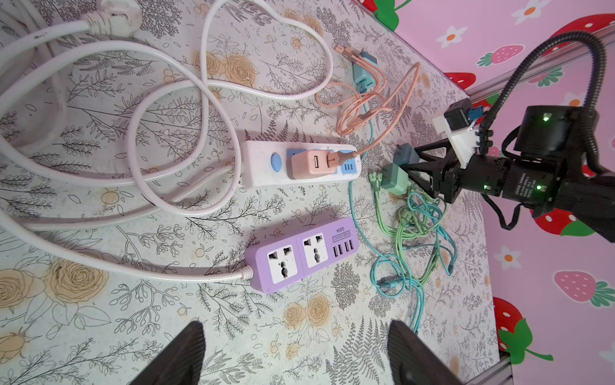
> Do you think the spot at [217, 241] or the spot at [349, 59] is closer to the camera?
spot at [217, 241]
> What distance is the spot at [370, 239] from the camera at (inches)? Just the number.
16.3
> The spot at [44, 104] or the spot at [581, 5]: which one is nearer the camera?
spot at [44, 104]
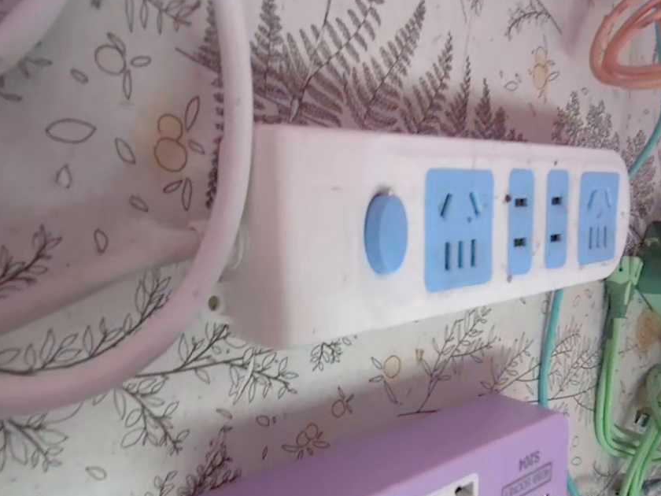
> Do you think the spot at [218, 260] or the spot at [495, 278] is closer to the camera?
spot at [218, 260]
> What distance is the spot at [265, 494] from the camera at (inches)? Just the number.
5.7
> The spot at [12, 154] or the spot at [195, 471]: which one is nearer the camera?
spot at [12, 154]
